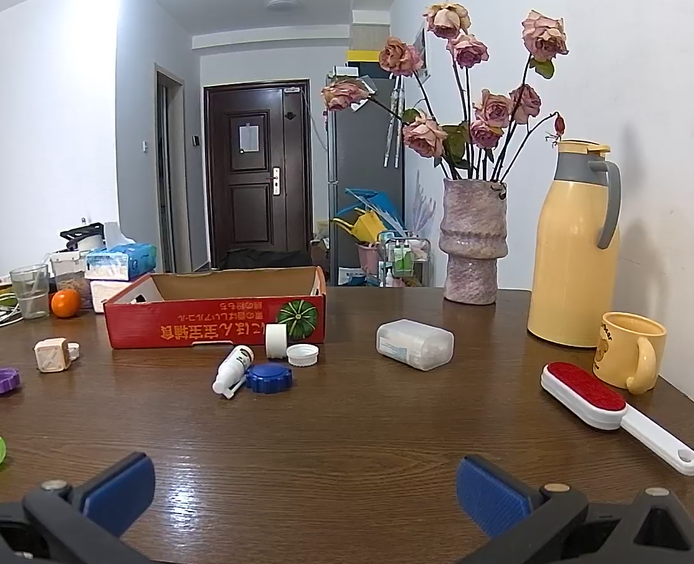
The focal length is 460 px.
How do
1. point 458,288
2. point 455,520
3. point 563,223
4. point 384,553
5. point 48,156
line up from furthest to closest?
1. point 48,156
2. point 458,288
3. point 563,223
4. point 455,520
5. point 384,553

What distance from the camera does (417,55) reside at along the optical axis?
722mm

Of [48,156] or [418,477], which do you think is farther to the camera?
[48,156]

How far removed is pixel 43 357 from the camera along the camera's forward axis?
1.773 ft

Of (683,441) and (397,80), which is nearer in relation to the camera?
(683,441)

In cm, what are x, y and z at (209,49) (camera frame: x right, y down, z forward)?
(-144.4, -263.9, 455.5)

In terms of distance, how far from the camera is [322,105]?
16.140 feet

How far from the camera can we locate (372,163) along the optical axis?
11.201 ft

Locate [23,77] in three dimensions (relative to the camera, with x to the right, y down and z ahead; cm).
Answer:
(-236.4, -167.0, 264.2)

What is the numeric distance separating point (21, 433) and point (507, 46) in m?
1.523

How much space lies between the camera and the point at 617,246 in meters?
0.636

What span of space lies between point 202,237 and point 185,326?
4560 millimetres

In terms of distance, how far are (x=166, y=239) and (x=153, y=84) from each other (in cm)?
143.1

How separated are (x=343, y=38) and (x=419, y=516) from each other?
509.8 cm

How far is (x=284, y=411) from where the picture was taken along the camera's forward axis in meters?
0.469

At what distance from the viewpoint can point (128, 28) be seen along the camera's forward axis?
2844 mm

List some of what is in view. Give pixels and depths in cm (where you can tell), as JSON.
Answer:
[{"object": "purple cap", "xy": [1, 381], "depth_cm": 48.9}, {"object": "white dropper bottle", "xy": [233, 370], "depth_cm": 51.6}, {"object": "red lint brush", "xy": [598, 403], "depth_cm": 42.0}, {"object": "beige plug cube", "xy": [52, 356], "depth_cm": 54.4}, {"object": "clear white case", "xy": [414, 344]}, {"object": "blue cap", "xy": [268, 378], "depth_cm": 50.8}]

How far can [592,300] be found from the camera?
642mm
